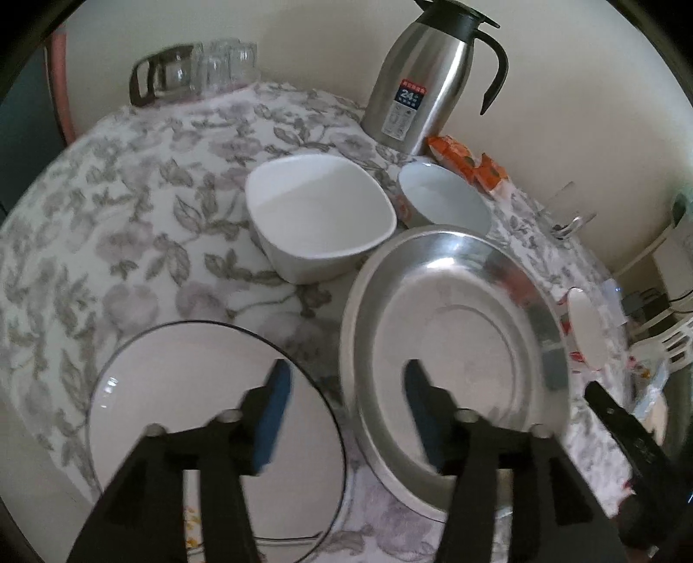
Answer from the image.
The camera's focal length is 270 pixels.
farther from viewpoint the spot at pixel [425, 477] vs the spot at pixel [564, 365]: the spot at pixel [564, 365]
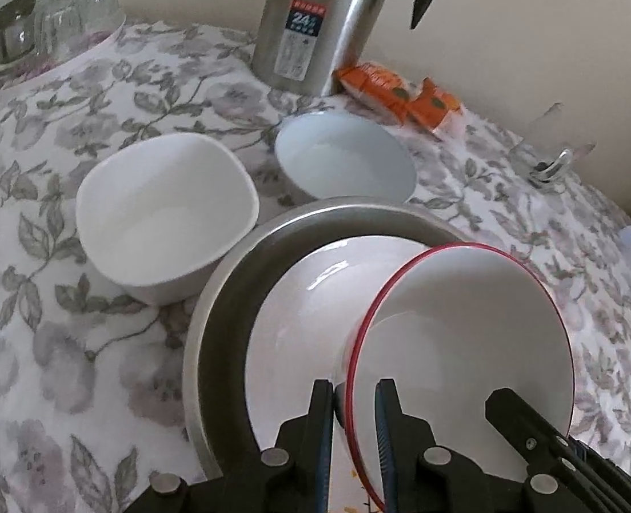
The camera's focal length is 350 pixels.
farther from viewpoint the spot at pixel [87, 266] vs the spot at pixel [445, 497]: the spot at pixel [87, 266]
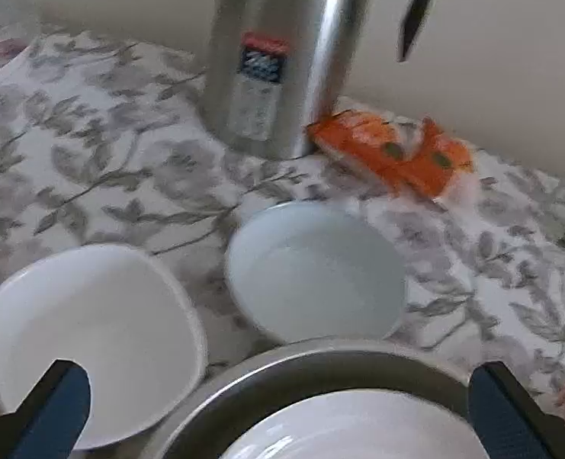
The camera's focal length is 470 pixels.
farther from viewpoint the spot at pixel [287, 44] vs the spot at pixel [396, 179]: the spot at pixel [396, 179]
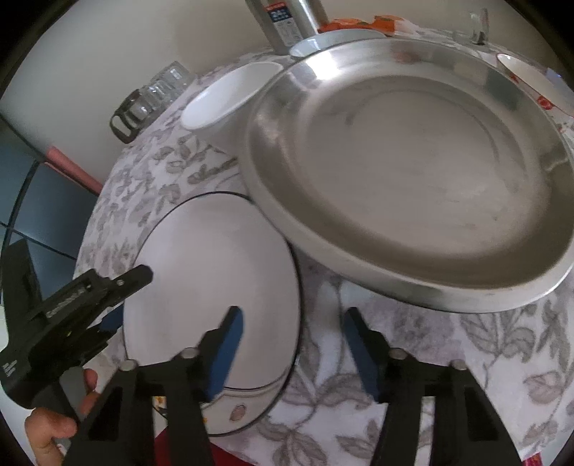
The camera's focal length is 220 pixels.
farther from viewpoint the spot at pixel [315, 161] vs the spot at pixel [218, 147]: the spot at pixel [218, 147]
